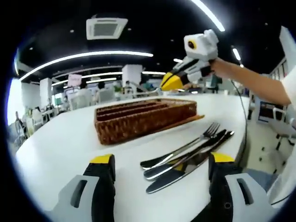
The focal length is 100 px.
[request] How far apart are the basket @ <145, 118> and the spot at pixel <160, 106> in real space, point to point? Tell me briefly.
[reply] Looks like 14 centimetres.
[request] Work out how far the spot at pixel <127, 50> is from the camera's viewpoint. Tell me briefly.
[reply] 292 centimetres.
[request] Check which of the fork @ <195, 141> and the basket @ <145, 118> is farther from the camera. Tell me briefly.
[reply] The basket lies farther out.
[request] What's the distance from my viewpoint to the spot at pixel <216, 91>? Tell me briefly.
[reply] I'd estimate 162 centimetres.
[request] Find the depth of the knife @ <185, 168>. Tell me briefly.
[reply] Estimated at 11 centimetres.
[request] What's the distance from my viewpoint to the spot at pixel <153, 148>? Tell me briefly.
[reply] I'd estimate 17 centimetres.
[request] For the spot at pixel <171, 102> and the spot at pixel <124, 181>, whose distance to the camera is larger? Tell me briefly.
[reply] It would be the spot at pixel <171, 102>.
